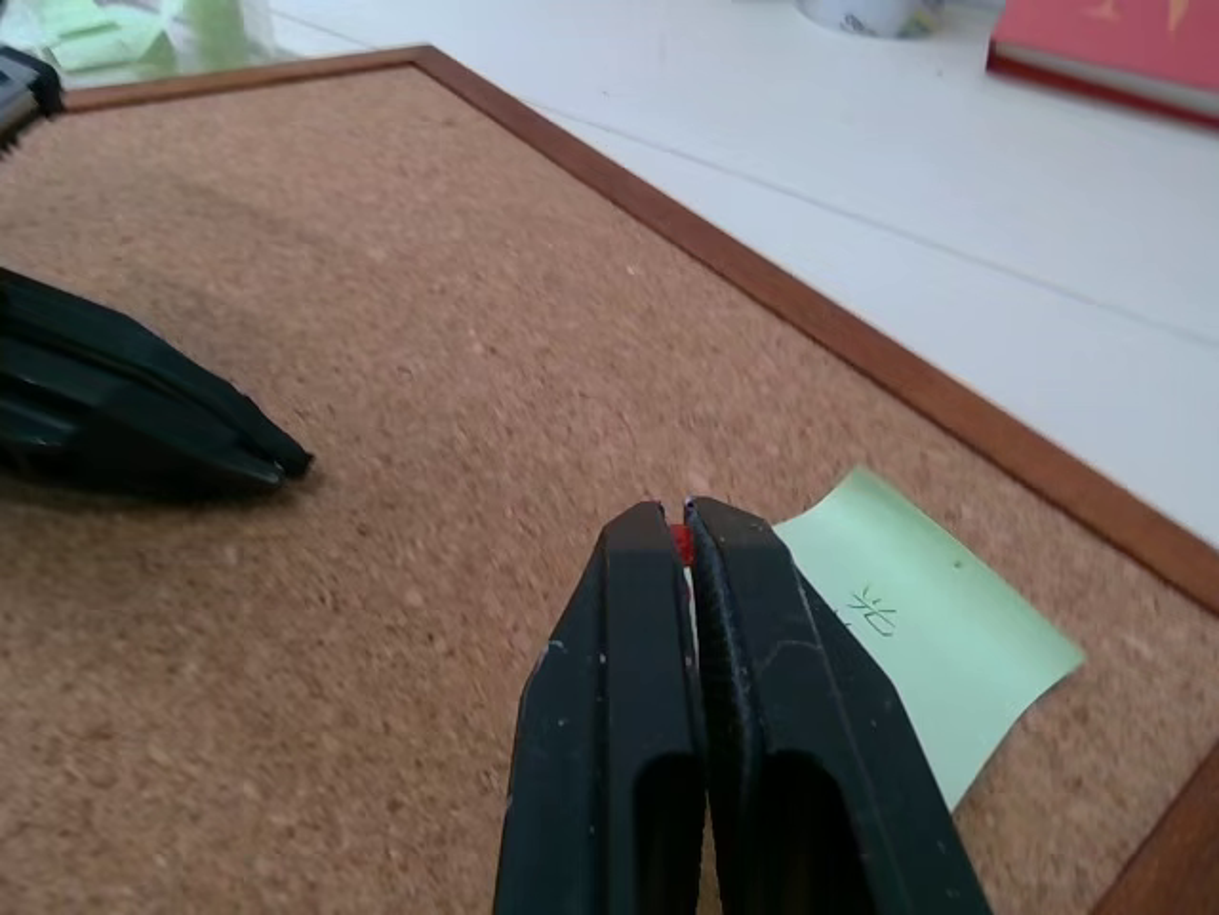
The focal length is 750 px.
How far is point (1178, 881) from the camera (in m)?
0.109
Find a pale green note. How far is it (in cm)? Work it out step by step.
Location: (962, 647)
Opposite edges: (787, 522), (1012, 725)
Size in pixels = sqrt((1012 - 787)^2 + (725 - 522)^2) = 303 px
Real size ≈ 5.3 cm
Depth = focal length * real size / size in pixels = 750 * 5.3 / 303 = 13.1 cm
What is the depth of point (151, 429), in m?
0.129
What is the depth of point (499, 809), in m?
0.109
